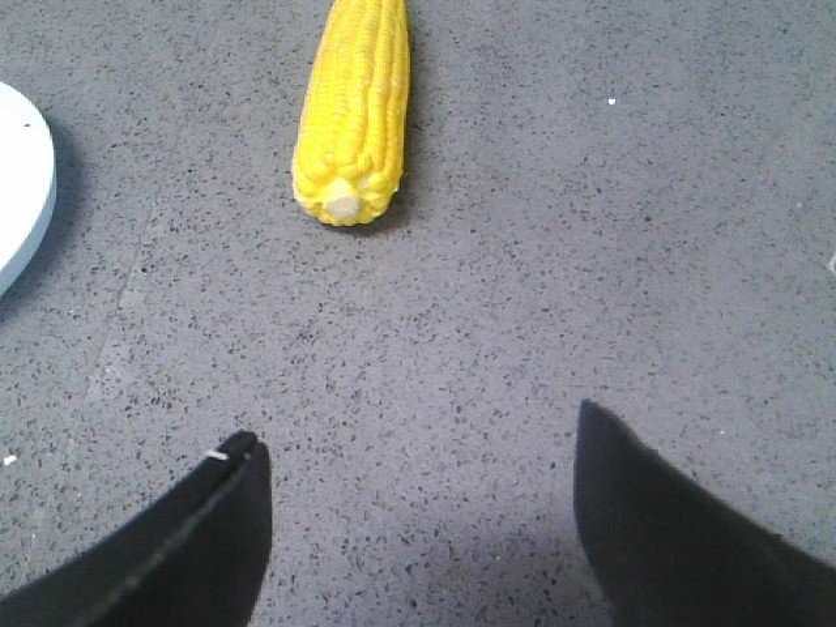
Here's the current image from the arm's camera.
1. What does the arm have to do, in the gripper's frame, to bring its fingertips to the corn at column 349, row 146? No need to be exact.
3 centimeters left, 4 centimeters up, 17 centimeters forward
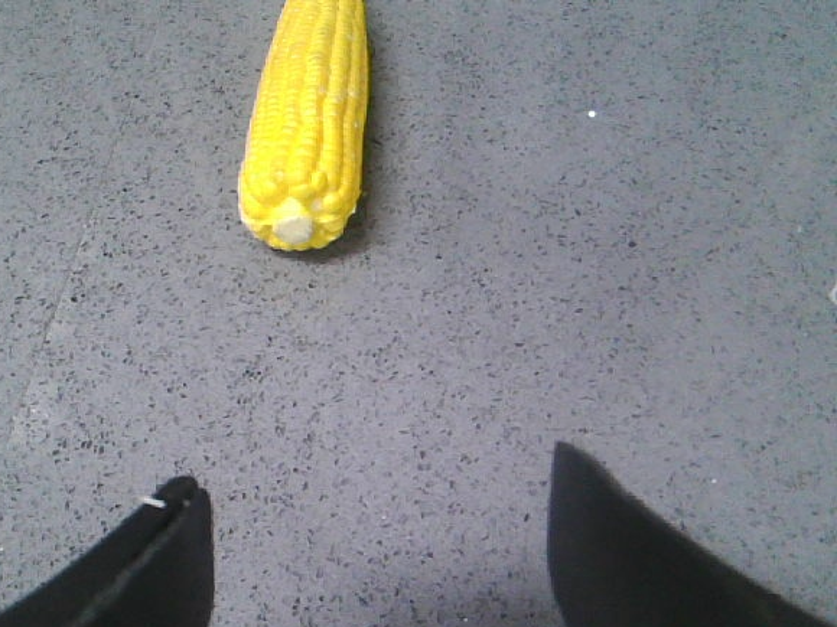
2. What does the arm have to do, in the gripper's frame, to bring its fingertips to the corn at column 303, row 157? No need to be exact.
3 centimeters left, 4 centimeters up, 17 centimeters forward
